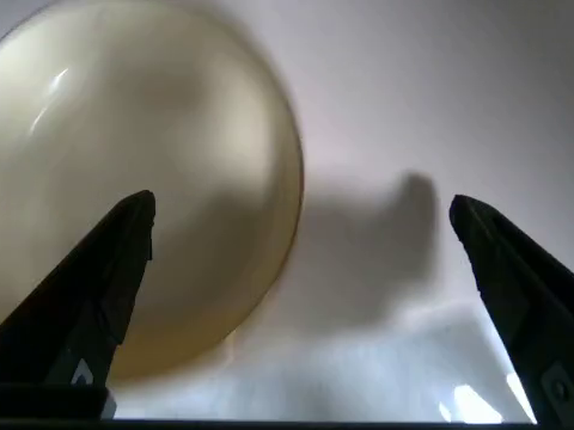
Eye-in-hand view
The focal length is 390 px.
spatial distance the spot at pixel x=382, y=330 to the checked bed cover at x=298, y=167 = Not in frame.
